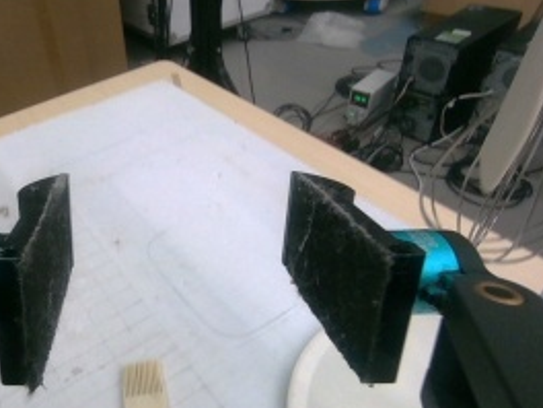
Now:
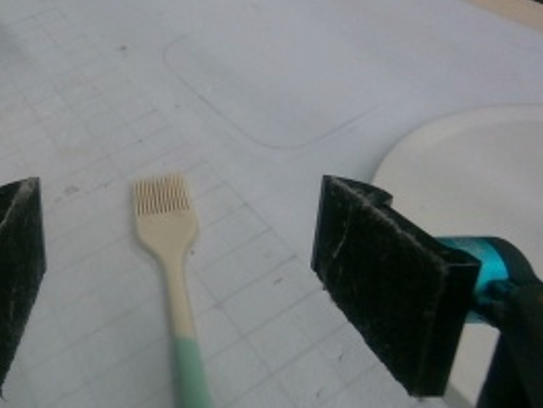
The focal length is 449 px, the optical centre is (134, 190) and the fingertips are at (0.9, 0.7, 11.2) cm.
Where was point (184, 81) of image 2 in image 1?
[162, 274]
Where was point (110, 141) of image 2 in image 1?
[106, 327]
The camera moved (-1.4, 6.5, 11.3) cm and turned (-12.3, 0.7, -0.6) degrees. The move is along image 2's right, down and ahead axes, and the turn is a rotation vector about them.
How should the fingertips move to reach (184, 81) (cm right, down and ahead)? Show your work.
In image 1: (162, 274)
Lens distortion: small
Without the rotation = (162, 274) rotated by (12.3, -0.7, 0.6) degrees = (156, 177)
Disparity in y = 177 - 81 = 96 px
Pixels from centre = 177 - 190 = -13 px
Depth = (focal length · move down - pixels from centre · move ahead) / disparity = (449 · 6.5 - (-13) · 11.3) / 96 = (2918.5 - (-146.9)) / 96 = 3065.4 / 96 = 31.9 cm
Right of the camera = (x - centre x) · depth / focal length = (184 - 134) · 31.9 / 449 = 3.6 cm
Down from the camera = (y - centre y) · depth / focal length = (81 - 190) · 31.9 / 449 = -7.7 cm
Offset = (right, down, depth) - fingertips = (3.6, -7.7, 31.9) - (0.9, 0.7, 11.2) = (2.7, -8.4, 20.7) cm
Between the fingers? no
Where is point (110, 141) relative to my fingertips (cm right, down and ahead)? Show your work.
In image 1: (106, 327)
Lens distortion: small
Without the rotation = (106, 327) rotated by (12.3, -0.7, 0.6) degrees = (101, 226)
Disparity in y = 226 - 141 = 85 px
Pixels from centre = 226 - 190 = 36 px
Depth = (focal length · move down - pixels from centre · move ahead) / disparity = (449 · 6.5 - 36 · 11.3) / 85 = (2918.5 - 406.8) / 85 = 2511.7 / 85 = 29.5 cm
Right of the camera = (x - centre x) · depth / focal length = (110 - 134) · 29.5 / 449 = -1.6 cm
Down from the camera = (y - centre y) · depth / focal length = (141 - 190) · 29.5 / 449 = -3.2 cm
Offset = (right, down, depth) - fingertips = (-1.6, -3.2, 29.5) - (0.9, 0.7, 11.2) = (-2.5, -3.9, 18.3) cm
Between the fingers? no
